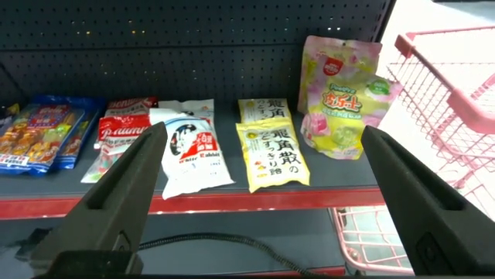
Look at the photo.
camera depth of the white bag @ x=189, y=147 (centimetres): 51.1
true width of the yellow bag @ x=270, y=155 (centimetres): 12.0
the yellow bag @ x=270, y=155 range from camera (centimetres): 53.7
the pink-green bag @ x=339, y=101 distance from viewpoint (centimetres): 49.9
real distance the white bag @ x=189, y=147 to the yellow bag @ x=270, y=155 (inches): 6.6
